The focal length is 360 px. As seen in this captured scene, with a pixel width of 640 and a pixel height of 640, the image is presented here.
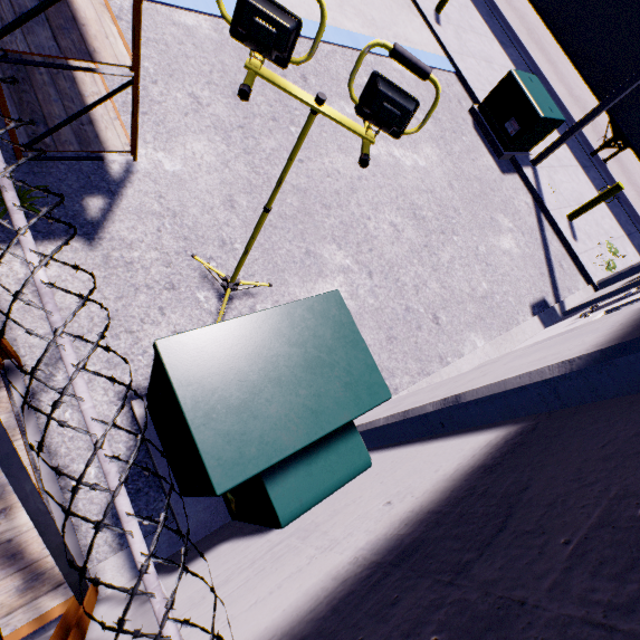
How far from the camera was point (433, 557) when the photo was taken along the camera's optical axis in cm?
101

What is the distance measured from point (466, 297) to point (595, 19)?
1137cm

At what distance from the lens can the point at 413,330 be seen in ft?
16.6

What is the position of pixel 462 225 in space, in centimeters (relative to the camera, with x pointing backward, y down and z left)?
(-675, -179, -272)

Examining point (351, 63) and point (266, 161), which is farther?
point (351, 63)

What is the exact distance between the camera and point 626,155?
14967 mm

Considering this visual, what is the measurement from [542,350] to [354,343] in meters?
1.24

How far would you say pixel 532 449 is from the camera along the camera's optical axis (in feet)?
4.60

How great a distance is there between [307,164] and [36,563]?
5269mm

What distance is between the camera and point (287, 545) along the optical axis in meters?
1.71

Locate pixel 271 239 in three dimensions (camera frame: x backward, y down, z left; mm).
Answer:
(-4591, -1006, 598)

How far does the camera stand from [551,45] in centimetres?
1636

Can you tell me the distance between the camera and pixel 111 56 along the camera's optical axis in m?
3.27

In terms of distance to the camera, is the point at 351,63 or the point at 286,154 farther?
the point at 351,63

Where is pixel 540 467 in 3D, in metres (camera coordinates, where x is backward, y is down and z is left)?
(-1.22, 0.53, -0.79)

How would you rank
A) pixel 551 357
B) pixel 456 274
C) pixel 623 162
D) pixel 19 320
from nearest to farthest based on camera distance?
1. pixel 551 357
2. pixel 19 320
3. pixel 456 274
4. pixel 623 162

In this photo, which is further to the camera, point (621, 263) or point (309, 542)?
point (621, 263)

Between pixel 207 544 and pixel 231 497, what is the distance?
0.34m

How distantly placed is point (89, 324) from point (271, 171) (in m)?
3.08

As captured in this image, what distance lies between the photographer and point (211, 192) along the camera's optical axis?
4.48 meters

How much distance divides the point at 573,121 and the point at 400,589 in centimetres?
1750

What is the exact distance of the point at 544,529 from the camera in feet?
2.91

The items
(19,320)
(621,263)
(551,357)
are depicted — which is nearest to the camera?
(551,357)
